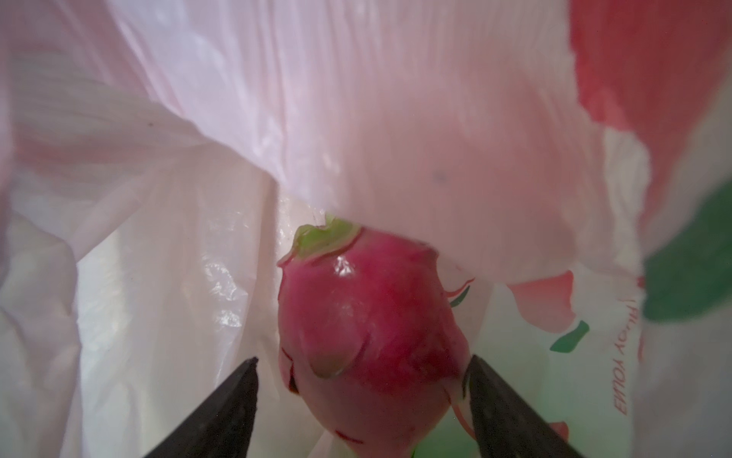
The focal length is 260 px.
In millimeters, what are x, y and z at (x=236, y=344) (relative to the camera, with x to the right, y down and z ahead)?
(-76, 66, 151)

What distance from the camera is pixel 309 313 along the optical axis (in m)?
0.096

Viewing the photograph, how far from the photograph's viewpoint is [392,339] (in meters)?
0.089

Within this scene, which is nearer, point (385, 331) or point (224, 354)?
point (385, 331)

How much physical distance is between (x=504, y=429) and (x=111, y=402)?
0.196m

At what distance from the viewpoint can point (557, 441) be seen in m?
0.060

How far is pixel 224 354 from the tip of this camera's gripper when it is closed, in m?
0.101

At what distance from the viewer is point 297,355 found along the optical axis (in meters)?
0.099

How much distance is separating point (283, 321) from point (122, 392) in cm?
12.1

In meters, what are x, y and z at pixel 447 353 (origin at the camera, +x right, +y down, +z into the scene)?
(0.031, 0.046, 0.098)

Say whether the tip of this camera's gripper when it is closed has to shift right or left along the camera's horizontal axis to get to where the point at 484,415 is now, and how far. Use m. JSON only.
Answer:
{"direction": "right", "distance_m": 0.040}

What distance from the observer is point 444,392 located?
98mm

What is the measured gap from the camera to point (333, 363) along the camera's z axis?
0.090 metres

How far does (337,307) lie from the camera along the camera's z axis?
9.3 cm

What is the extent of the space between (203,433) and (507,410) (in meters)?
0.079

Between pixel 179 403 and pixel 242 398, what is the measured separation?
0.109 m

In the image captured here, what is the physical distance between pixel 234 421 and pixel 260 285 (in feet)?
0.267

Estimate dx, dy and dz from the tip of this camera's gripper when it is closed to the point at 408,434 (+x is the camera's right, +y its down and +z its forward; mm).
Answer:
(18, 26, 6)

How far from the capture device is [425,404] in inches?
3.80

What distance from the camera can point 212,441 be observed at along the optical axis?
0.067m

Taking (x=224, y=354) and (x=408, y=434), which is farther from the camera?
(x=224, y=354)

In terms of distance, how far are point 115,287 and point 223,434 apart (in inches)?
4.44

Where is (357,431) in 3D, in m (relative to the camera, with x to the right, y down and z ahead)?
(-0.003, 0.074, 0.098)
